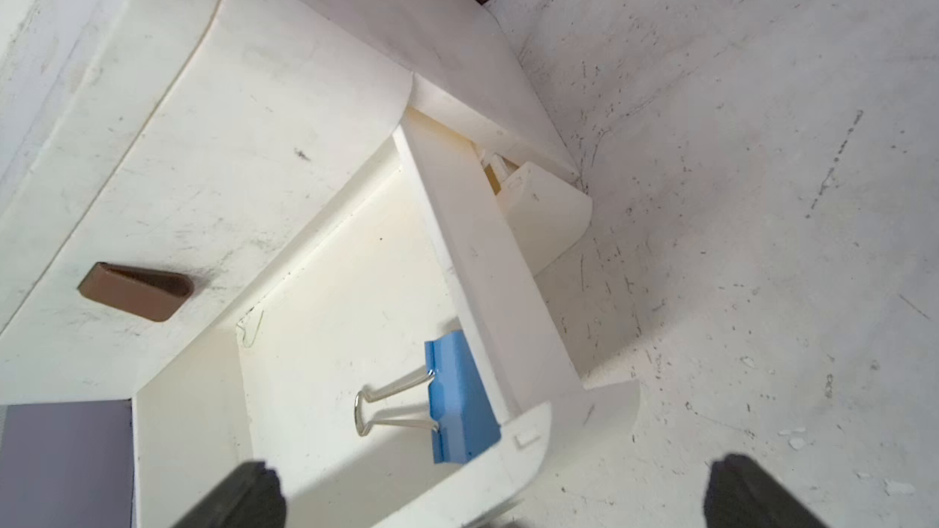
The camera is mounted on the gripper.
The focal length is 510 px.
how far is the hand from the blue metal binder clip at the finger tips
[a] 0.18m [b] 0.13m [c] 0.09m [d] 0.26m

[b]

